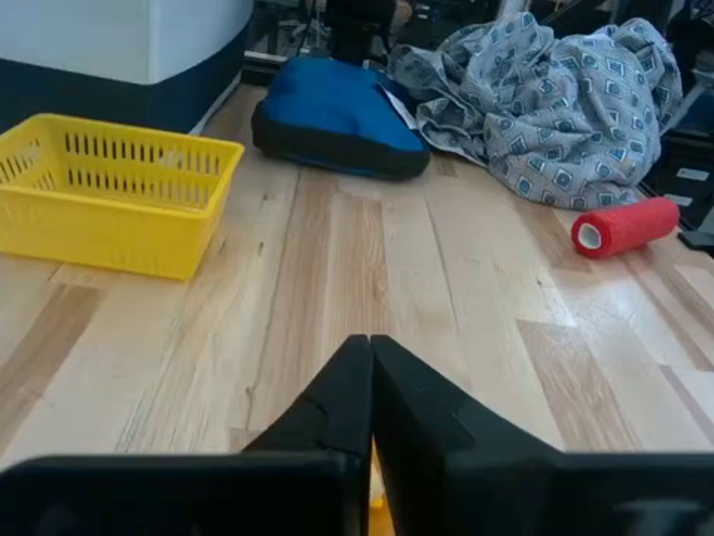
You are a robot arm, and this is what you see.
Q1. Looking at this photo, what's the depth of point (342, 39) in centimeters? No need to be exact.
A1. 66 centimetres

Q2. Tell me how far into the scene point (295, 70) sits, measured from the camera. Measure in centimeters. No need to be exact.
A2. 55 centimetres

Q3. Can you tell how far point (271, 334) is from the camera in centimeters? No need to be exact.
A3. 29 centimetres

Q4. depth from camera for point (222, 72)
Measure in centimeters. No need to be exact.
A4. 53 centimetres

Q5. Calculate the distance from point (222, 72) to point (271, 334). Measure in centimeters. No need to be exact.
A5. 37 centimetres

